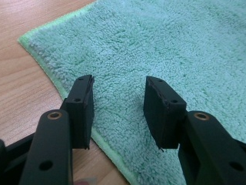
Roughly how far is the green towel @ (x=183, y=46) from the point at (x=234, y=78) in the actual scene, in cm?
Approximately 4.6 cm
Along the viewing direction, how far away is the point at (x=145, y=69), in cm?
Approximately 11.8 cm
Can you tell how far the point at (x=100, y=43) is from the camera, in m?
Approximately 0.125 m
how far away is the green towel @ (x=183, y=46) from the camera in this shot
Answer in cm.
Approximately 14.1 cm
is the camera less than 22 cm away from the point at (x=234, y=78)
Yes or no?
Yes
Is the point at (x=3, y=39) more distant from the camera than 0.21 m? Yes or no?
No
